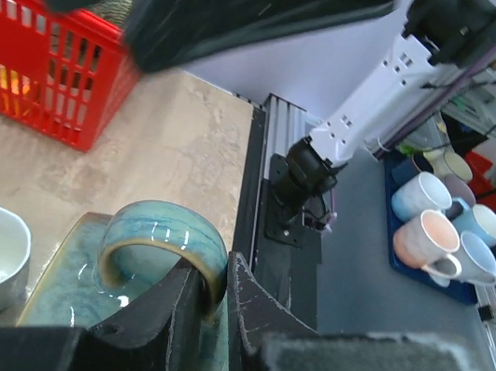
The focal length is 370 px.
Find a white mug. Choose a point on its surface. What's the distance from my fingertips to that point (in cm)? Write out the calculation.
Where the fingertips would meet: pixel (214, 257), depth ≈ 14.8 cm
White mug: pixel (425, 191), depth ≈ 75.6 cm
Forward = object depth − fingertip depth = 75.6 − 14.8 = 60.8 cm
Right of the fingertips ≈ 40.6 cm
Down from the fingertips ≈ -3.6 cm
Distance = √(forward² + right² + down²) = √(60.8² + 40.6² + (-3.6)²) = 73.2 cm
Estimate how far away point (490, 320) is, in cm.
71.6
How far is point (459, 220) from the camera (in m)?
0.738
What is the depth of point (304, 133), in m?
0.822
